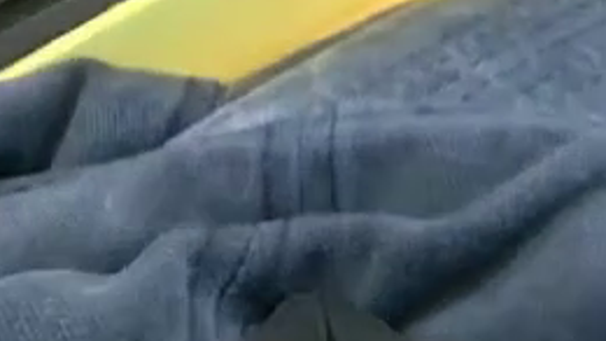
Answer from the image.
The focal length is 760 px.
How far are the spot at x=157, y=87 and the spot at x=430, y=22 from each other? Use inches. Roughly is fine.
Around 2 inches.

Farther one, the spot at x=430, y=22 or the spot at x=418, y=192?
The spot at x=430, y=22.

How far off is the spot at x=148, y=24 from the spot at x=106, y=267? Use inches. Roughly is fine.
Around 2 inches.

closer one? the spot at x=355, y=267 / the spot at x=148, y=24
The spot at x=355, y=267.

